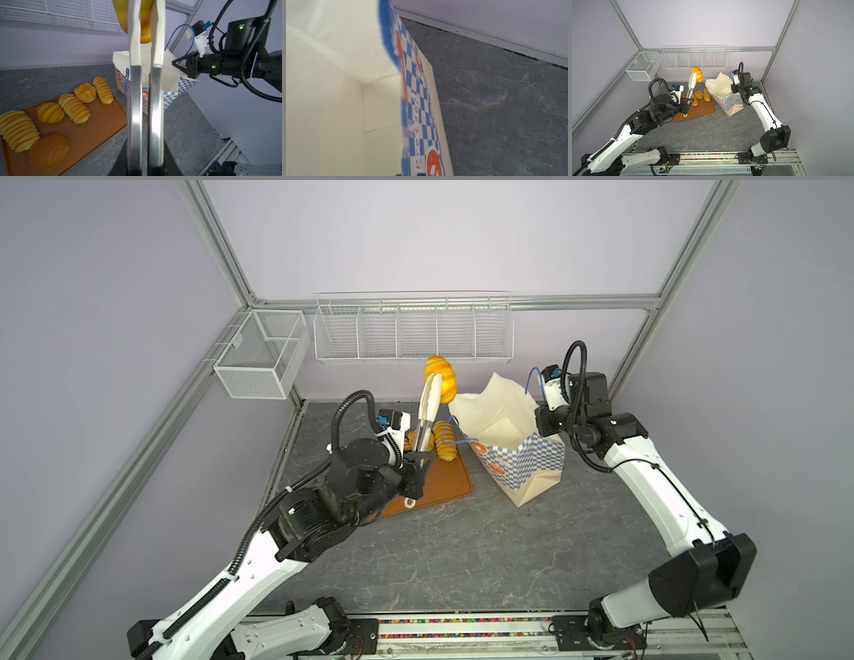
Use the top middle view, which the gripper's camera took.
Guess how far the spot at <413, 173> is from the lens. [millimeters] 87 millimeters.
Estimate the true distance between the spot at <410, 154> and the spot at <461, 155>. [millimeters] 311 millimeters.
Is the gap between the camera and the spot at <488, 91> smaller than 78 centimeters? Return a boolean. True
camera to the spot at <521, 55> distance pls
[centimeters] 47.2 centimeters.
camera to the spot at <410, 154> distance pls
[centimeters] 8.9 centimeters.
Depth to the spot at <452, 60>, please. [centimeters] 44.8 centimeters.
